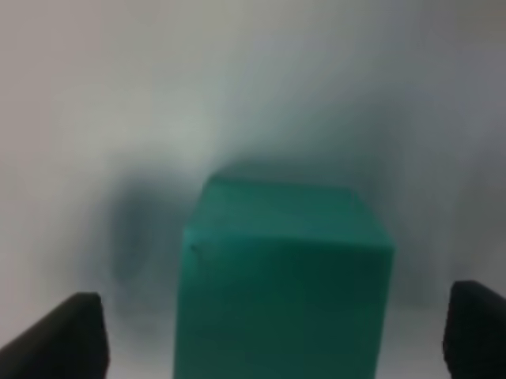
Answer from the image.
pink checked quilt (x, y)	pink checked quilt not visible
